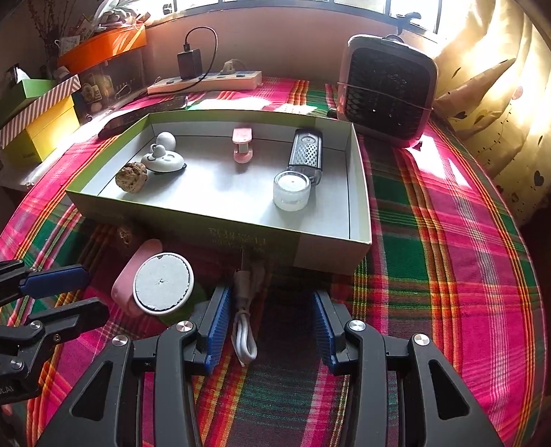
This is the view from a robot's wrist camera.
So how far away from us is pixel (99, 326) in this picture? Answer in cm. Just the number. 8.8
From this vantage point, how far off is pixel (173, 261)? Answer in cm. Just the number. 10.3
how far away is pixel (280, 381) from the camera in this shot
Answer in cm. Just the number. 9.4
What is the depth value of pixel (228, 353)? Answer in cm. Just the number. 10.3
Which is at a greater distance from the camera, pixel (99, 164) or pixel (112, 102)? pixel (112, 102)
